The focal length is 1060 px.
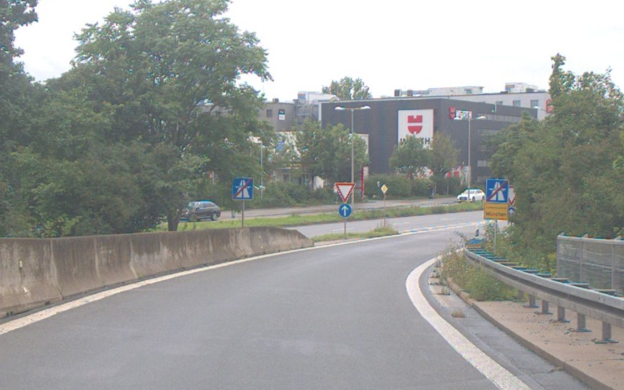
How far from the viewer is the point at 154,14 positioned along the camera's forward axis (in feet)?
131

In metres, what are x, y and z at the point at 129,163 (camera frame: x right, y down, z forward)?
(-5.71, -0.95, 32.96)

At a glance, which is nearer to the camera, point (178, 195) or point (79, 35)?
point (178, 195)

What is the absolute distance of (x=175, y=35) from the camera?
38.4 m

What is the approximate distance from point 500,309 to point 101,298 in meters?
6.62

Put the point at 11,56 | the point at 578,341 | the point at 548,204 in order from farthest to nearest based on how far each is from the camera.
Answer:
the point at 548,204 → the point at 11,56 → the point at 578,341

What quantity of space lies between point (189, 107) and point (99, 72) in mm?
3819

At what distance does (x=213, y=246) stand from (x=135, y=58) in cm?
1259

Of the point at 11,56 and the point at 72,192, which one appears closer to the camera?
the point at 11,56

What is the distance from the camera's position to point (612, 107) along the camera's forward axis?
3312 centimetres

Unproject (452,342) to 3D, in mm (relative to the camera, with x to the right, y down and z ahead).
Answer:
(1775, 1779, 13509)

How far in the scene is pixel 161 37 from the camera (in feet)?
127

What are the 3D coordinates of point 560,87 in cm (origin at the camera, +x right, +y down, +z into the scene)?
(835, -343, 3634)

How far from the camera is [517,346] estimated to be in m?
13.2

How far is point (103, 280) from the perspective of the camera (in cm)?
2066

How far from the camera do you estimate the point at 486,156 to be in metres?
40.4

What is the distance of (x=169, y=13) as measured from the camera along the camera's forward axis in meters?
40.8

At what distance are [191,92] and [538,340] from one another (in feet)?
108

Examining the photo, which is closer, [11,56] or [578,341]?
[578,341]

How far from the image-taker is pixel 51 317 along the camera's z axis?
14451 mm

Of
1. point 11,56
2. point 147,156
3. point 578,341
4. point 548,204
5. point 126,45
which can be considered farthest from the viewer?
point 126,45

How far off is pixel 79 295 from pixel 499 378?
9.84m

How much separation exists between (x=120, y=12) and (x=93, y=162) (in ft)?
32.2
